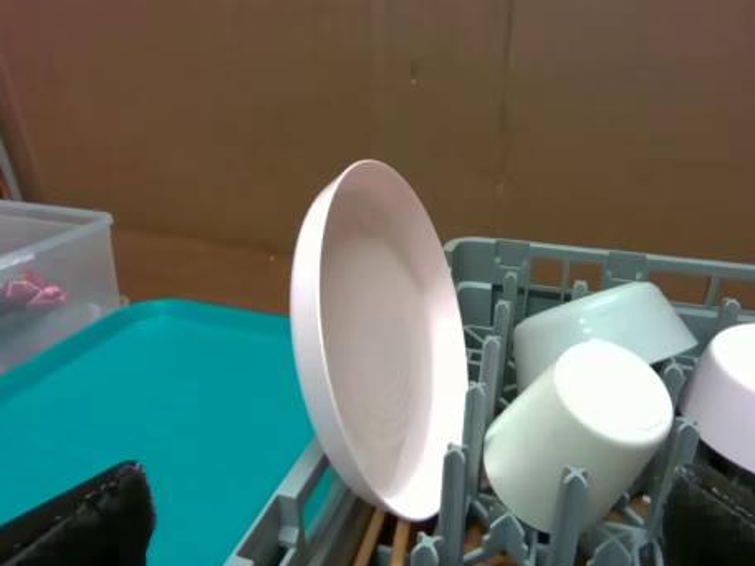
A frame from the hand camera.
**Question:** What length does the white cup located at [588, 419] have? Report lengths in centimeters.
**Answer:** It comes to about 10.0cm.

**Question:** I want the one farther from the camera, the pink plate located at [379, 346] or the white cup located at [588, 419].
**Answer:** It's the pink plate.

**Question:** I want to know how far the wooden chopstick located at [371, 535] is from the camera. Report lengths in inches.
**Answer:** It's roughly 10.7in from the lens.

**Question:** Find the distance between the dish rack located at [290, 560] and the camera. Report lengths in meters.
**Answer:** Estimated at 0.204m.

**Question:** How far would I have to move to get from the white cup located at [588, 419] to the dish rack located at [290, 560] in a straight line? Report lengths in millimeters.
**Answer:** Around 134mm.

